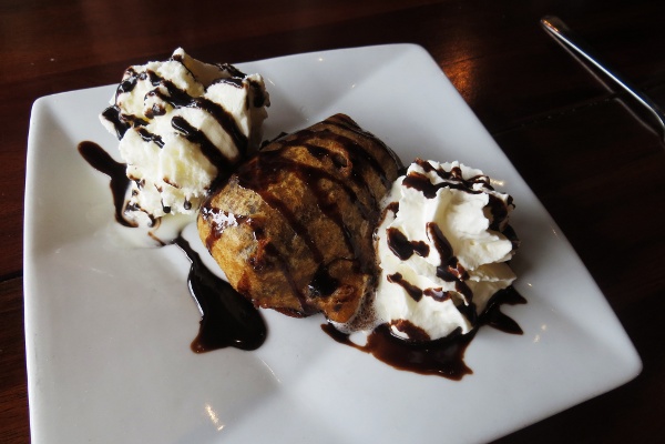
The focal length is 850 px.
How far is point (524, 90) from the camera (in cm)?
48.9
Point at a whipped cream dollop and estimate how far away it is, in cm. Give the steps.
Position in the image: (442, 250)
Endpoints: (418, 339), (462, 165)
Span in pixels = √((462 − 418)² + (339 − 165)²) = 179 px
Real span ≈ 7.6 cm
Distance = focal length × real span ÷ span in pixels = 850 × 7.6 ÷ 179 = 36.1 cm
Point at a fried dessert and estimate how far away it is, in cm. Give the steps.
Position in the image: (304, 221)
Endpoints: (251, 299), (361, 130)
Span in pixels = √((361 − 251)² + (299 − 130)²) = 202 px
Real span ≈ 8.5 cm
Distance = focal length × real span ÷ span in pixels = 850 × 8.5 ÷ 202 = 35.8 cm
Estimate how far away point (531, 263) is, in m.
0.382
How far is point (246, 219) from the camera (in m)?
0.348
